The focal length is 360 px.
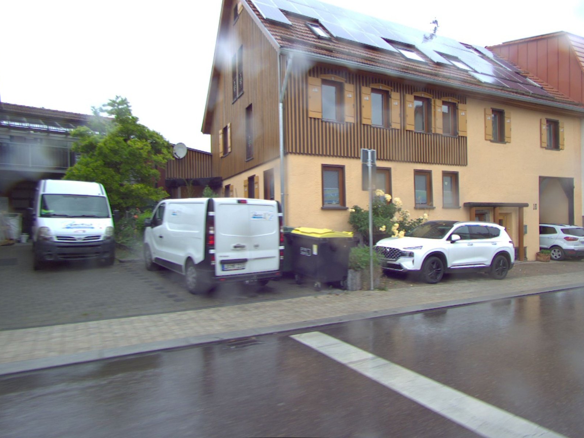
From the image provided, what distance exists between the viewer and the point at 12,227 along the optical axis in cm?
1500

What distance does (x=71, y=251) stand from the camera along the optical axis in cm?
936

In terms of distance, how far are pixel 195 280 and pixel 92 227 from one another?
14.9ft

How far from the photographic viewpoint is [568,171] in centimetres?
1810

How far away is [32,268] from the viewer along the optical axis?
9.17m

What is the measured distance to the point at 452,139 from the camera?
14.3 m

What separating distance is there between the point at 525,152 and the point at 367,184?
12242 mm

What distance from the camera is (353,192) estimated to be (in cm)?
1230

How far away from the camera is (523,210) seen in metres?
16.6

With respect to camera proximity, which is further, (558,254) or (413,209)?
(558,254)

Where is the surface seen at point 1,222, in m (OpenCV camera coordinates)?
(-11.79, 0.14, 14.40)

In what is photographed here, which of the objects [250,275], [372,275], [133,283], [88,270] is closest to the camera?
[250,275]

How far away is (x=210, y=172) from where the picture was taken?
19336 mm

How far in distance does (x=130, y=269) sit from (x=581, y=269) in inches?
598

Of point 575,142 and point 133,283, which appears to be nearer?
point 133,283

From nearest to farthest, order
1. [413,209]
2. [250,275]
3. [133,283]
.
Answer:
[250,275] < [133,283] < [413,209]

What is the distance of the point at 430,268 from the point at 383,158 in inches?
182

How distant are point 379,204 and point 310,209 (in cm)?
219

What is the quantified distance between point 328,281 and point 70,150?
13.2 metres

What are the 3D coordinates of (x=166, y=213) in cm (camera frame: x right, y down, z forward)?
(-299, -12, 855)

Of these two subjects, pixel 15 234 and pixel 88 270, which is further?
pixel 15 234

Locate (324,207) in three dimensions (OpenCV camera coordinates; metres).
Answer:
(1.06, -0.34, 11.75)

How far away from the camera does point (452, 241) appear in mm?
10141
